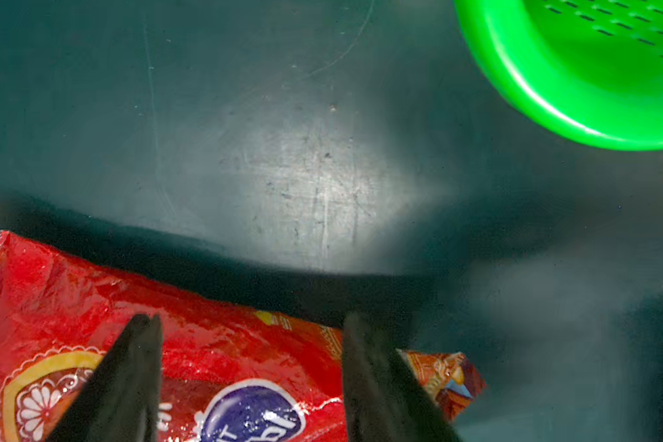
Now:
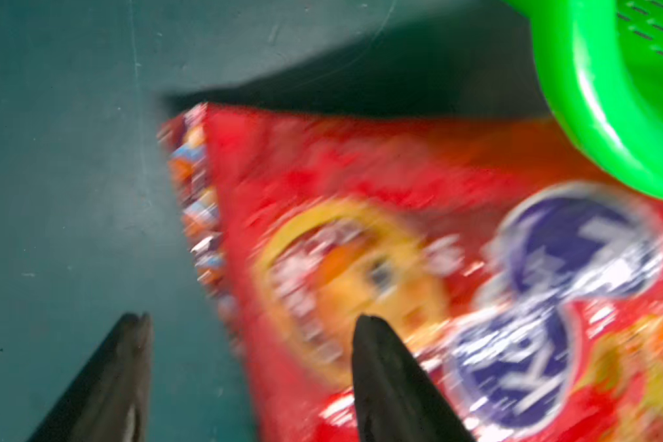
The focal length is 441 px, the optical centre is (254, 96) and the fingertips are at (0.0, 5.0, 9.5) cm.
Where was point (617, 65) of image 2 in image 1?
[525, 27]
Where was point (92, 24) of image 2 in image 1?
[111, 34]
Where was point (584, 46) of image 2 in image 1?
[493, 12]
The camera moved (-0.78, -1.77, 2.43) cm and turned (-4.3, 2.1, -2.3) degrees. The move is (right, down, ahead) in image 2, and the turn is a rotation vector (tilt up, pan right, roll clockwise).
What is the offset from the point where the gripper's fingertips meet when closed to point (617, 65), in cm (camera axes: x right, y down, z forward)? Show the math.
Match in image 1: (525, 27)
Lens distortion: small
With the camera's turn undone = (525, 27) rotated by (4.3, -2.1, 2.3) degrees = (510, 5)
Shift in x = 510 - 617 = -107 px
Pixels from centre = 510 - 254 = 256 px
Depth = (focal length * move right - pixels from centre * move ahead) / shift = (441 * (-0.78) - 256 * 2.43) / (-107) = (-343.98 - 622.08) / (-107) = -966.06 / (-107) = 9.0 cm
Right of the camera = (x - centre x) * depth / focal length = (617 - 254) * 9.0 / 441 = 7.4 cm
Down from the camera = (y - centre y) * depth / focal length = (65 - 96) * 9.0 / 441 = -0.6 cm
From the fingertips = (right, down, depth) - fingertips = (7.4, -0.6, 9.0) - (0.0, 5.0, 9.5) = (7.4, -5.6, -0.5) cm
Would closing now pinch that exact spot? no
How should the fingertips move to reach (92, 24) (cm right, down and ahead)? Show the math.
Match in image 1: (111, 34)
Lens distortion: small
With the camera's turn undone = (111, 34) rotated by (4.3, -2.1, 2.3) degrees = (94, -7)
Shift in y = -7 - 24 = -31 px
Pixels from centre = -7 - 96 = -103 px
Depth = (focal length * move down - pixels from centre * move ahead) / shift = (441 * (-1.77) - (-103) * 2.43) / (-31) = (-780.57 - (-250.29)) / (-31) = -530.28 / (-31) = 17.1 cm
Right of the camera ~ -6.3 cm
Down from the camera ~ -2.6 cm
From the fingertips = (right, down, depth) - fingertips = (-6.3, -2.6, 17.1) - (0.0, 5.0, 9.5) = (-6.3, -7.6, 7.6) cm
Would closing now pinch that exact spot? no
